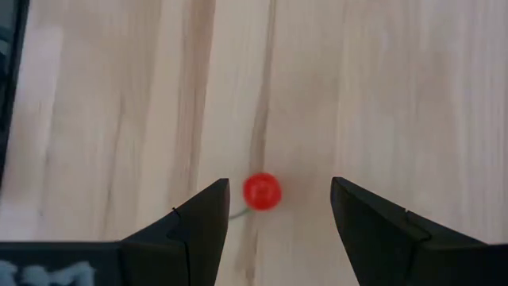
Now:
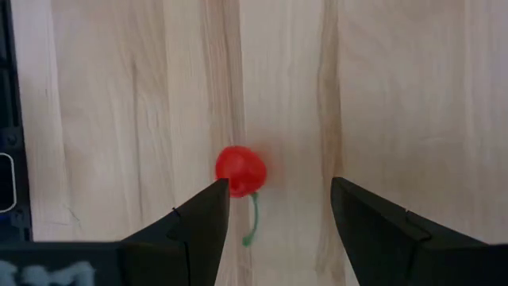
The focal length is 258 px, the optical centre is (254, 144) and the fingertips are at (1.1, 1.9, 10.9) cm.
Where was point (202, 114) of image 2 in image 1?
[169, 147]
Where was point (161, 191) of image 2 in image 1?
[127, 199]
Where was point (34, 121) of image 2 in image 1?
[23, 129]
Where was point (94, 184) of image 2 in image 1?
[68, 187]
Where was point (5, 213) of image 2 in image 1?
out of view
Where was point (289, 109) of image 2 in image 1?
[231, 150]
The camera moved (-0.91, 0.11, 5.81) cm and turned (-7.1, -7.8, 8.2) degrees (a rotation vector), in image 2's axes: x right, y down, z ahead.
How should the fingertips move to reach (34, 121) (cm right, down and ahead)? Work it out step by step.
Match in image 1: (23, 129)
Lens distortion: small
Corrected for the turn = (23, 129) rotated by (7.1, 7.8, -8.2) degrees = (76, 128)
Shift in x = 76 - 34 = 42 px
Pixels from centre = 76 - 254 = -178 px
Depth = (focal length * move right - pixels from centre * move ahead) / shift = (258 * (-0.91) - (-178) * 5.81) / 42 = (-234.78 - (-1034.18)) / 42 = 799.4 / 42 = 19.0 cm
Right of the camera: about -16.5 cm
Down from the camera: about -1.7 cm
Offset = (right, down, depth) - fingertips = (-16.5, -1.7, 19.0) - (1.1, 1.9, 10.9) = (-17.6, -3.6, 8.1) cm
Would closing now pinch that exact spot? no
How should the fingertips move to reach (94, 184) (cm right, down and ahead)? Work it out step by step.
Match in image 1: (68, 187)
Lens distortion: small
Corrected for the turn = (68, 187) rotated by (7.1, 7.8, -8.2) degrees = (124, 174)
Shift in x = 124 - 94 = 30 px
Pixels from centre = 124 - 254 = -130 px
Depth = (focal length * move right - pixels from centre * move ahead) / shift = (258 * (-0.91) - (-130) * 5.81) / 30 = (-234.78 - (-755.3)) / 30 = 520.52 / 30 = 17.4 cm
Right of the camera = (x - centre x) * depth / focal length = (94 - 254) * 17.4 / 258 = -10.8 cm
Down from the camera = (y - centre y) * depth / focal length = (184 - 144) * 17.4 / 258 = 2.7 cm
Offset = (right, down, depth) - fingertips = (-10.8, 2.7, 17.4) - (1.1, 1.9, 10.9) = (-11.9, 0.8, 6.5) cm
Would closing now pinch that exact spot? no
